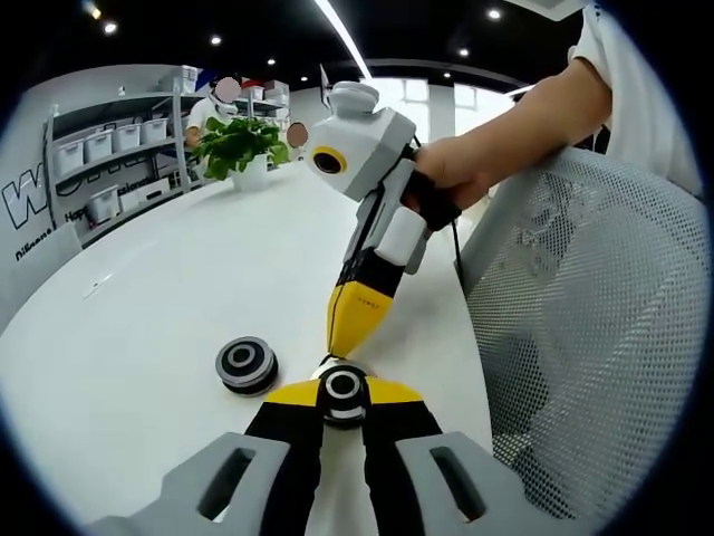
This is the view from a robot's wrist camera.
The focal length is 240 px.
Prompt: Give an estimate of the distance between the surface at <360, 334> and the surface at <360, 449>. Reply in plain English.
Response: Around 69 mm, point to point.

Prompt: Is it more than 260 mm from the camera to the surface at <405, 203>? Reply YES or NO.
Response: NO.

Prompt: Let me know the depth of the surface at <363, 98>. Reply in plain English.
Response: Roughly 132 mm.

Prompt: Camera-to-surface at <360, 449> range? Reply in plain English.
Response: Somewhere near 103 mm.

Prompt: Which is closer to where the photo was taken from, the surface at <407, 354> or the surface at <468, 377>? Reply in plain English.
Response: The surface at <468, 377>, it seems.

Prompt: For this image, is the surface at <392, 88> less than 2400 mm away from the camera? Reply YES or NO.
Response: NO.

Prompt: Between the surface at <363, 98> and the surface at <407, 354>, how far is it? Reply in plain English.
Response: 186 mm or so.

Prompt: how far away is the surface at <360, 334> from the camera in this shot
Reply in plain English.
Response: It's about 138 mm away.

